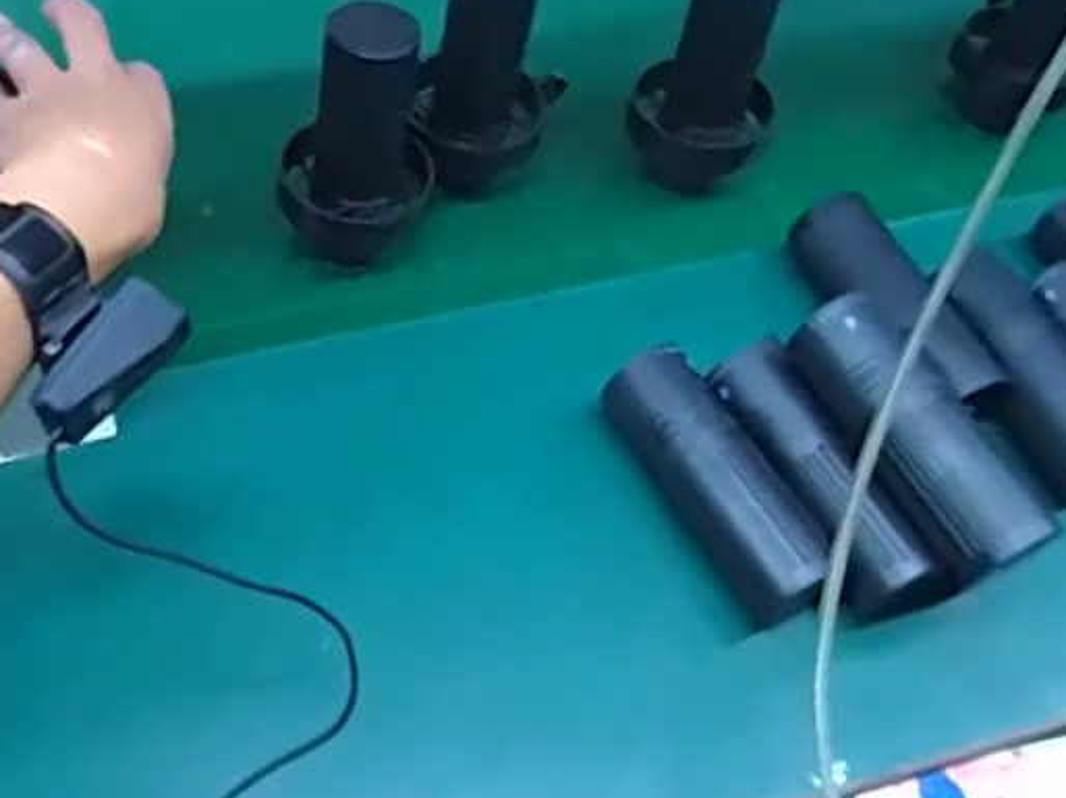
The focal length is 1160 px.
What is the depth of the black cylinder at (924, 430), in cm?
62.0
